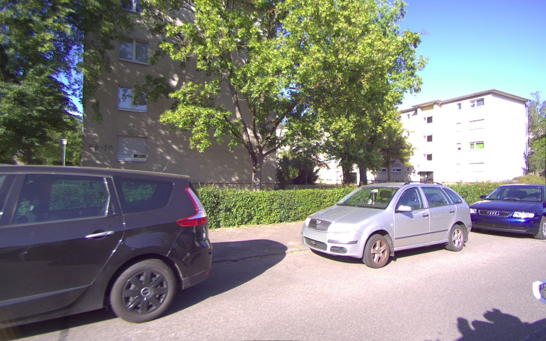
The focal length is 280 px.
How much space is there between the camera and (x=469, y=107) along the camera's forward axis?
36295 millimetres

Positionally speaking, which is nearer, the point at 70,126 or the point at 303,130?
the point at 70,126

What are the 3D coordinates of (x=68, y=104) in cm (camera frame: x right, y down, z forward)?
(-710, -224, 964)

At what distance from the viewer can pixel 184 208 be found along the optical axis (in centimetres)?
331

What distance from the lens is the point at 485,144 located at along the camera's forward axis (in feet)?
115

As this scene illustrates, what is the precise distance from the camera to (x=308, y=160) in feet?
124

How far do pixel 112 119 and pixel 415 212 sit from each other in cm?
1608

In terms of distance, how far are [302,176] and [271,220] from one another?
36.6m

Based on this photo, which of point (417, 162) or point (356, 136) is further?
point (417, 162)

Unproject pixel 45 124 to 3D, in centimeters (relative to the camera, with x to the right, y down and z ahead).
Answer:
(-849, -170, 1035)

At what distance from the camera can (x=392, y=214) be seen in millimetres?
5137

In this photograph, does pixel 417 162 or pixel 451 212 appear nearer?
pixel 451 212

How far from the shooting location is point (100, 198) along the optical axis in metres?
2.97

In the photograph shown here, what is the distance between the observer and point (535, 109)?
1872 inches

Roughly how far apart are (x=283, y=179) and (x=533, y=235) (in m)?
15.7

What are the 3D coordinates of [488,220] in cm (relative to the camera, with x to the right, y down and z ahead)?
(557, 121, 732)

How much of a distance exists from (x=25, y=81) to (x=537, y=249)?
14.4m

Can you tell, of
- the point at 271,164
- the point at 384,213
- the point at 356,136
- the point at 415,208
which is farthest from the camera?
the point at 271,164

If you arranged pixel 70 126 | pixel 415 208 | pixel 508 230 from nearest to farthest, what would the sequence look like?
1. pixel 415 208
2. pixel 508 230
3. pixel 70 126

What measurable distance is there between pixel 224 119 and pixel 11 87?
7.27 m

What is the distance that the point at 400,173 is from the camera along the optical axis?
45878 mm

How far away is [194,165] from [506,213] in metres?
15.4

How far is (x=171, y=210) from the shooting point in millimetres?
3236
